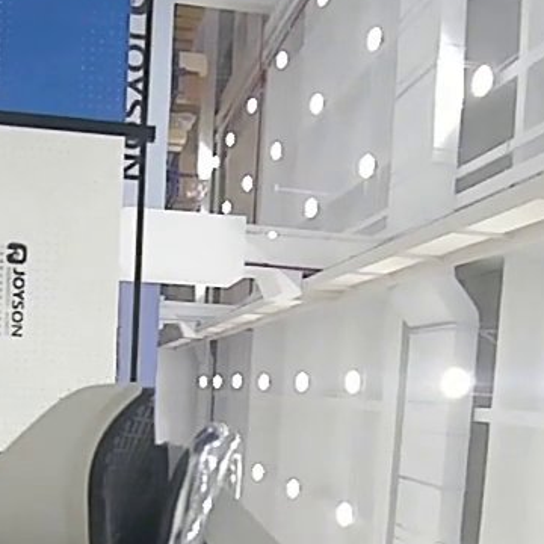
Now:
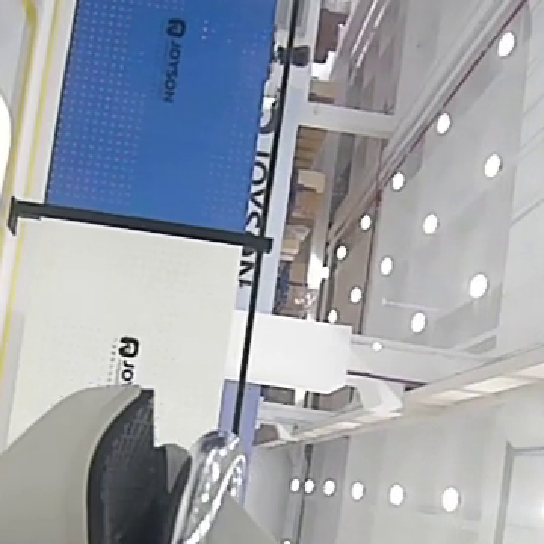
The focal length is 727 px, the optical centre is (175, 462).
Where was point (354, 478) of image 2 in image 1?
[260, 369]
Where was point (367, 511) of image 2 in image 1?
[275, 401]
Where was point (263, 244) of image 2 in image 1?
[146, 133]
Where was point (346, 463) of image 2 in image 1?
[251, 355]
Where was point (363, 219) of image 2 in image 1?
[249, 102]
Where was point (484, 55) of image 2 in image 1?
out of view
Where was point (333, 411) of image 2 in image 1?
[233, 305]
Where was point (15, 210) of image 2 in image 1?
out of view
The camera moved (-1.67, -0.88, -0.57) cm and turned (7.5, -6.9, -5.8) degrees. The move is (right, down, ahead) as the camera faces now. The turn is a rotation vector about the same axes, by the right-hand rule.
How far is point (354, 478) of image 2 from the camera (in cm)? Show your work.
Same point in image 1: (260, 369)
Lens distortion: small
Without the rotation = (260, 369) rotated by (-7.5, 6.9, 5.8) degrees = (354, 477)
Parallax in y = 477 - 478 = -1 px, too small to triangulate
Depth ≈ 1108.3 cm
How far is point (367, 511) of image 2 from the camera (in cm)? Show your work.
Same point in image 1: (275, 401)
Lens distortion: small
Without the rotation = (275, 401) rotated by (-7.5, 6.9, 5.8) degrees = (367, 511)
Parallax in x = 367 - 367 = 0 px, too small to triangulate
Depth ≈ 1085.0 cm
